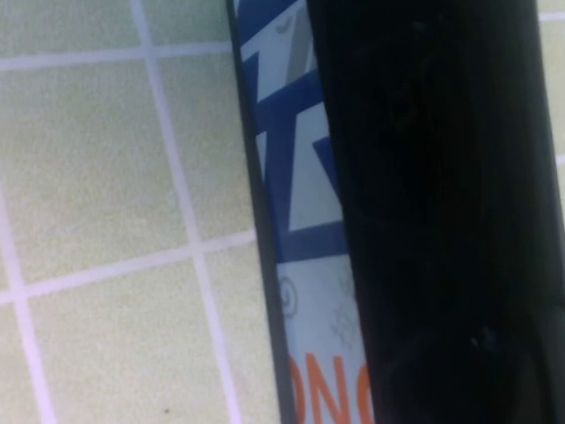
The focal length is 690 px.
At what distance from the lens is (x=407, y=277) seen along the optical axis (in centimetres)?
13.3

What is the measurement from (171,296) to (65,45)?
0.199 ft

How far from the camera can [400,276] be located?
0.134 m

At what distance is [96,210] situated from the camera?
0.502 feet

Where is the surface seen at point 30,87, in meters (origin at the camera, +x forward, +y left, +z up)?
(0.151, 0.054, 0.027)

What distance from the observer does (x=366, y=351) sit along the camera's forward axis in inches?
5.27

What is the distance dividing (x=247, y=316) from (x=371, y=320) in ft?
0.136

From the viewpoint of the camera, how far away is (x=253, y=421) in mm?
162

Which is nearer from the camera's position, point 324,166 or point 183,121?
point 324,166

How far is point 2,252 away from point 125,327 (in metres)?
0.030

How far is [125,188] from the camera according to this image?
0.157 metres

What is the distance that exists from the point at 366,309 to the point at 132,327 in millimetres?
53

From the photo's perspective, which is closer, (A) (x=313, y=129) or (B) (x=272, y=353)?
(A) (x=313, y=129)

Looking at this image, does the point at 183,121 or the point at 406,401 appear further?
the point at 183,121

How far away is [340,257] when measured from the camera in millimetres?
141

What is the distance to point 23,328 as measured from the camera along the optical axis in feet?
0.468

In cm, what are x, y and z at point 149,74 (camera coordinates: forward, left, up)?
(16.4, 3.1, 3.2)

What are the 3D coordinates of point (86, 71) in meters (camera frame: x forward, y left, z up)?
(0.157, 0.044, 0.031)

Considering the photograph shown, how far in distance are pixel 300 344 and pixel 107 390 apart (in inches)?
1.71

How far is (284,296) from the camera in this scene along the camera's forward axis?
0.166 metres

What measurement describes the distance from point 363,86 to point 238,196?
0.048 m
